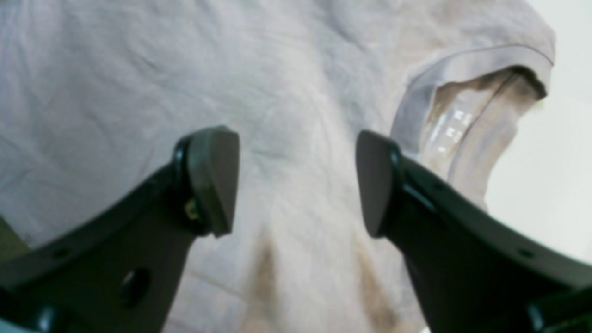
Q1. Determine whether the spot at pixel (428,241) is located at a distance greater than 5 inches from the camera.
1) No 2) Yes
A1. 1

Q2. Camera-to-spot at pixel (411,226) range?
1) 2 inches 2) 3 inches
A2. 2

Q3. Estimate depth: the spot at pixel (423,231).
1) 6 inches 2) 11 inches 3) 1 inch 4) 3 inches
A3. 4

